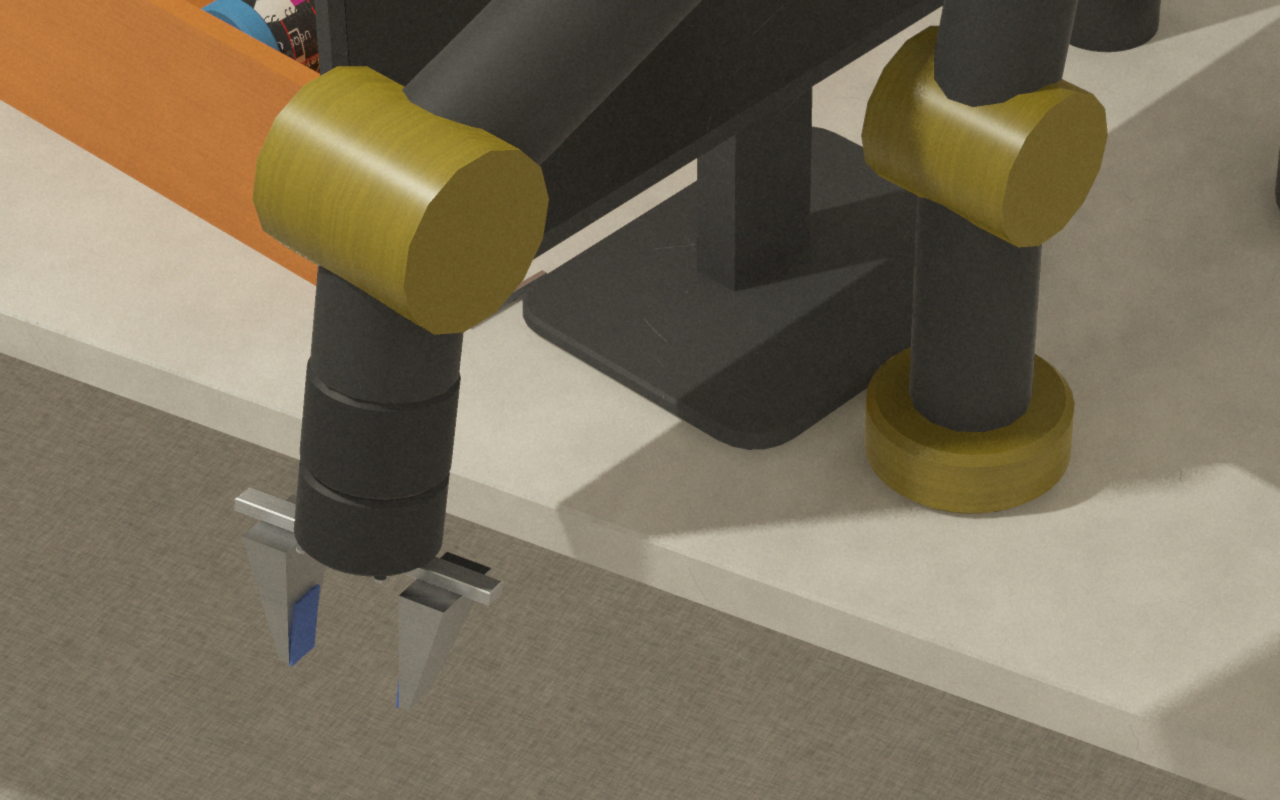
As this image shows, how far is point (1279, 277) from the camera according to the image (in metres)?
1.900

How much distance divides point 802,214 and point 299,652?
0.480 m

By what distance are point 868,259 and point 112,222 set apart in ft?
1.258

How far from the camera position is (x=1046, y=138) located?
164.5 centimetres

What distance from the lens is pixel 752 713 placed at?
8.492 feet

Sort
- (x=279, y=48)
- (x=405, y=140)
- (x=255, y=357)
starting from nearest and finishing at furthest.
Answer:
(x=405, y=140), (x=255, y=357), (x=279, y=48)

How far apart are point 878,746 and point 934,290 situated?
894 millimetres

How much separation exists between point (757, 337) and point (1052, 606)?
0.735 ft

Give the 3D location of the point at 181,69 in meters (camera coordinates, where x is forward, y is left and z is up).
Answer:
(1.895, 0.226, 0.163)

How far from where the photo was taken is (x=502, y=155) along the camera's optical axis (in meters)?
1.368

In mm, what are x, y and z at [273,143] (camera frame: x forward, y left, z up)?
(1390, 132, 93)

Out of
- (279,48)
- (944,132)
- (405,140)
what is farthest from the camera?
(279,48)

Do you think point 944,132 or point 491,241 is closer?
point 491,241

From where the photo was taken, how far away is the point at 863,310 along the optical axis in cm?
186.6

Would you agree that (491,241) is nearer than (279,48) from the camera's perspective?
Yes

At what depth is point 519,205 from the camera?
138.8 centimetres

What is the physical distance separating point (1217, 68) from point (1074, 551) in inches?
15.95

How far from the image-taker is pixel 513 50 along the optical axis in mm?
1395

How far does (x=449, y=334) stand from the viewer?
55.50 inches

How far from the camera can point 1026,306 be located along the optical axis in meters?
1.720

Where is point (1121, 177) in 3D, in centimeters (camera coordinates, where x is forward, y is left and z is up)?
(196.7, -24.6, 11.4)

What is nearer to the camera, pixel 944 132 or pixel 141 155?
pixel 944 132

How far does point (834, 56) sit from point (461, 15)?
0.278 meters
